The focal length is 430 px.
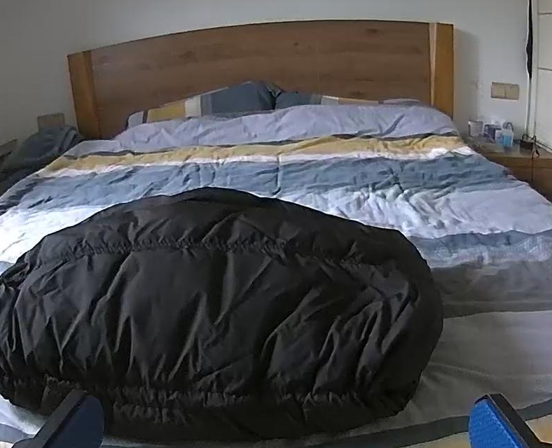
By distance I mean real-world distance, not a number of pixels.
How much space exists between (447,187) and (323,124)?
0.696m

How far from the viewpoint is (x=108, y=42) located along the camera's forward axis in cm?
185.8

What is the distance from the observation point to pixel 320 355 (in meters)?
0.348

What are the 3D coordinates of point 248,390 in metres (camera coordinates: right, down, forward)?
(-0.024, 0.142, 0.350)

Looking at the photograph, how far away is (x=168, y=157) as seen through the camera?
149.2cm

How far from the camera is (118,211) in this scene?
0.538 metres

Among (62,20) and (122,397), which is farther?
(62,20)

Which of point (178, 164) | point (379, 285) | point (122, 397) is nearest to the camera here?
point (122, 397)

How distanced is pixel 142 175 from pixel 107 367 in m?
1.015

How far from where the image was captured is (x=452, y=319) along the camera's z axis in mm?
532

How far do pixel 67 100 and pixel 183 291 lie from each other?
1.969m

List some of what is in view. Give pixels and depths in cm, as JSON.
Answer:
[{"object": "brown wooden headboard", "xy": [264, 66], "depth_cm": 187.7}]

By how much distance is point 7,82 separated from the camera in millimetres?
1891

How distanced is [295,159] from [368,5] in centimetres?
101.1

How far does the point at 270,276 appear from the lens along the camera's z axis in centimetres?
40.5

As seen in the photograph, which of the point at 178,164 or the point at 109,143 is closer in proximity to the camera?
the point at 178,164

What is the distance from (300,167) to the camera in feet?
4.164

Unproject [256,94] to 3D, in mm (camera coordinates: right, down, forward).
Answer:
(-86, -572, 1847)
